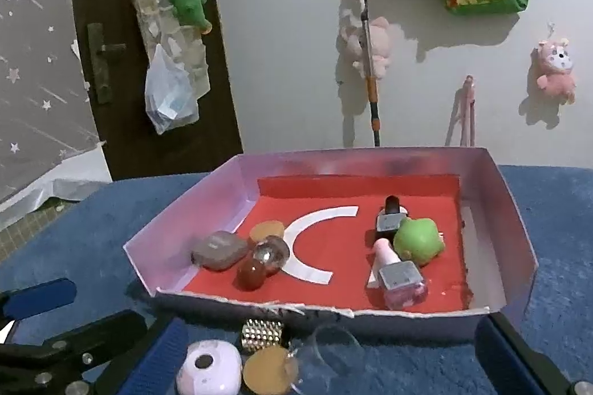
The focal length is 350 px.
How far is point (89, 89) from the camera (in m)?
0.759
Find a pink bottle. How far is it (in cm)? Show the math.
Location: (403, 284)
Edge pixels: (378, 277), (417, 267)
Span in pixels = √((417 - 378)² + (277 - 267)²) = 40 px
Actual span ≈ 3.2 cm
Distance from the camera = focal length × actual span / span in pixels = 350 × 3.2 / 40 = 28.0 cm
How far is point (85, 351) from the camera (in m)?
0.108
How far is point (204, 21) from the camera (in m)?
1.152
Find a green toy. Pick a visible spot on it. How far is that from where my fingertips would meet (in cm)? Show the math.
Where the fingertips would meet: pixel (333, 312), depth ≈ 12.9 cm
Green toy: pixel (419, 241), depth ≈ 29.0 cm
Forward = object depth - fingertip depth = 29.0 - 12.9 = 16.1 cm
Right of the fingertips ≈ 7.5 cm
Down from the fingertips ≈ -1.5 cm
Total distance = √(forward² + right² + down²) = √(16.1² + 7.5² + (-1.5)²) = 17.8 cm
